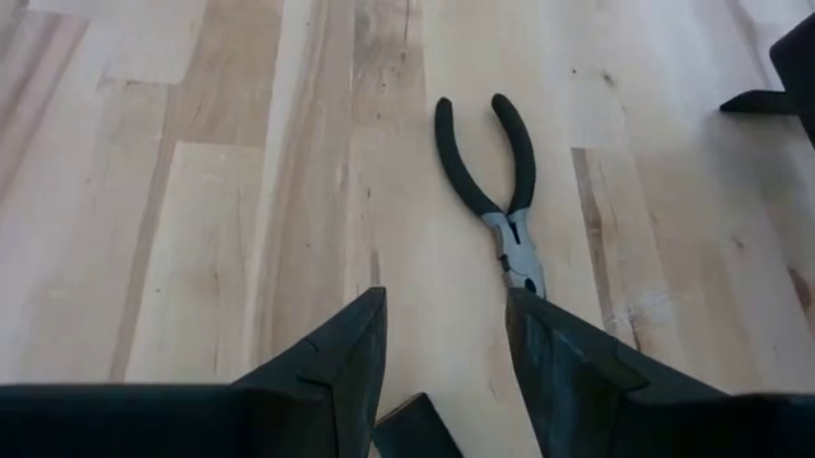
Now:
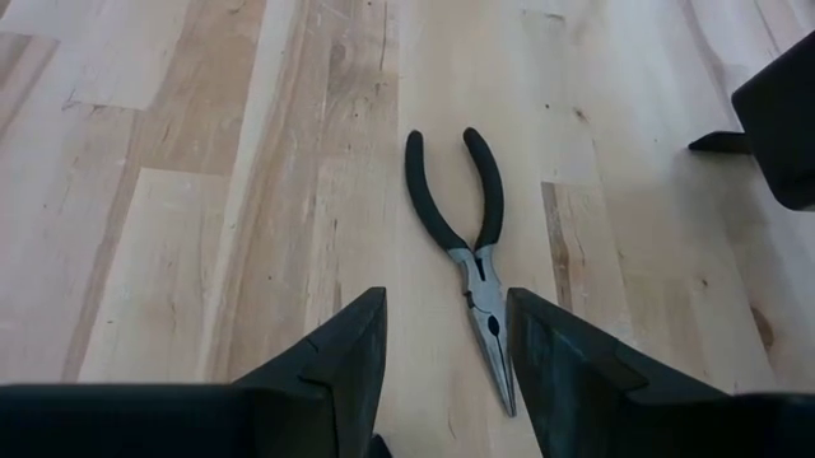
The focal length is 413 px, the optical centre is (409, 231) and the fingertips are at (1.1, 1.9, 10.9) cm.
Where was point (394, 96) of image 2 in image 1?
[420, 65]
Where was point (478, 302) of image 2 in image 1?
[514, 264]
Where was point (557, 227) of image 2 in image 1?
[588, 191]
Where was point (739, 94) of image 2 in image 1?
[778, 48]
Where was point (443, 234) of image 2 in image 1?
[476, 200]
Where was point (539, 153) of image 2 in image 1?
[568, 118]
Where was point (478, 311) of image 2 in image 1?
[514, 273]
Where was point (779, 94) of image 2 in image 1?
out of view
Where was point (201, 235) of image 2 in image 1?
[239, 205]
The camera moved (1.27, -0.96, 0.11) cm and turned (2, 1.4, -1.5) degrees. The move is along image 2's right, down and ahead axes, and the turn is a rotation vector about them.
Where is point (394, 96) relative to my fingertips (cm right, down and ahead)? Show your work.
Same point in image 1: (420, 65)
Lens distortion: small
With the camera's turn undone = (420, 65) rotated by (-2, -1.4, 1.5) degrees = (414, 82)
Shift in x = 414 − 394 = 20 px
Pixels from centre = 414 − 409 = 5 px
Depth = (focal length × move right − pixels from centre × move ahead) ÷ shift = (413 × 1.27 − 5 × 0.11) ÷ 20 = (524.51 − 0.55) ÷ 20 = 523.96 ÷ 20 = 26.2 cm
Right of the camera = (x − centre x) × depth ÷ focal length = (394 − 409) × 26.2 ÷ 413 = -1.0 cm
Down from the camera = (y − centre y) × depth ÷ focal length = (96 − 231) × 26.2 ÷ 413 = -8.6 cm
From the fingertips = (right, down, depth) − fingertips = (-1.0, -8.6, 26.2) − (1.1, 1.9, 10.9) = (-2.1, -10.5, 15.3) cm
Would the fingertips close on that exact spot? no
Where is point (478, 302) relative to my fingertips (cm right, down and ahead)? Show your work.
Same point in image 1: (514, 264)
Lens distortion: small
With the camera's turn undone = (514, 264) rotated by (-2, -1.4, 1.5) degrees = (503, 281)
Shift in x = 503 − 478 = 25 px
Pixels from centre = 503 − 409 = 94 px
Depth = (focal length × move right − pixels from centre × move ahead) ÷ shift = (413 × 1.27 − 94 × 0.11) ÷ 25 = (524.51 − 10.34) ÷ 25 = 514.17 ÷ 25 = 20.6 cm
Right of the camera = (x − centre x) × depth ÷ focal length = (478 − 409) × 20.6 ÷ 413 = 3.4 cm
Down from the camera = (y − centre y) × depth ÷ focal length = (302 − 231) × 20.6 ÷ 413 = 3.5 cm
From the fingertips = (right, down, depth) − fingertips = (3.4, 3.5, 20.6) − (1.1, 1.9, 10.9) = (2.3, 1.6, 9.7) cm
Would the fingertips close on that exact spot? no
